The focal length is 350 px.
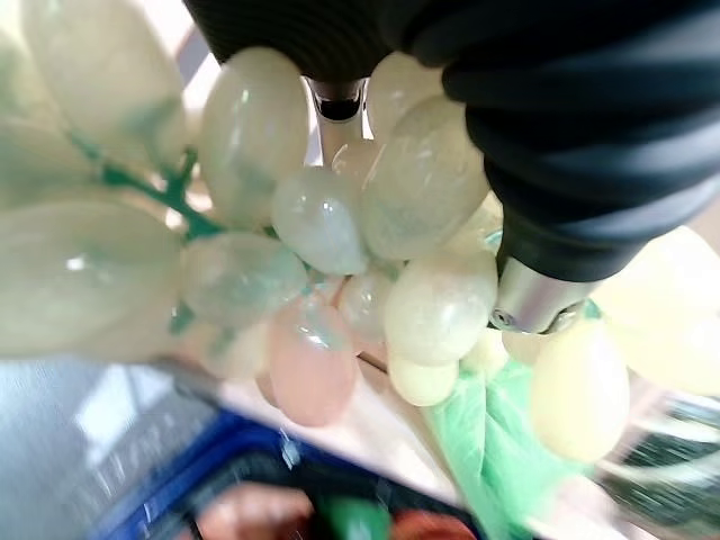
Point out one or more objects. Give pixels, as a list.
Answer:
- berries (282, 215)

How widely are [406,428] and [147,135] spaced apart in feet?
0.409

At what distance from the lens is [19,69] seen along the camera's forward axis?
72 mm

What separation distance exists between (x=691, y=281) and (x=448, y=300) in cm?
6.8

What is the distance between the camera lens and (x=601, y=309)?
0.101m

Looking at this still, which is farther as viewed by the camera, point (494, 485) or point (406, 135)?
point (494, 485)

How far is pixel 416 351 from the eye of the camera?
0.084 metres

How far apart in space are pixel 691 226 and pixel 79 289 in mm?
238

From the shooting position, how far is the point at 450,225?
0.072m

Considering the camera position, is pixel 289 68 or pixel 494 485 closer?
pixel 289 68

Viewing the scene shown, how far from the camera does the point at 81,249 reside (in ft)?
0.234

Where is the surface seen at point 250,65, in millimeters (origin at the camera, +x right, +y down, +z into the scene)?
(-23, -44, 68)

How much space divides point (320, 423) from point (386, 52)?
91 millimetres

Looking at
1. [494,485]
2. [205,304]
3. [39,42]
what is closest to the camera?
[39,42]

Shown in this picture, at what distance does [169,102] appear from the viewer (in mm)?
74

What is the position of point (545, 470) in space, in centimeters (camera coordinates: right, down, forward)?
(6.6, 6.7, 13.2)

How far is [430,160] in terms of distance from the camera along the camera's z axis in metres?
0.064

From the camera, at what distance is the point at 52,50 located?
0.060 metres
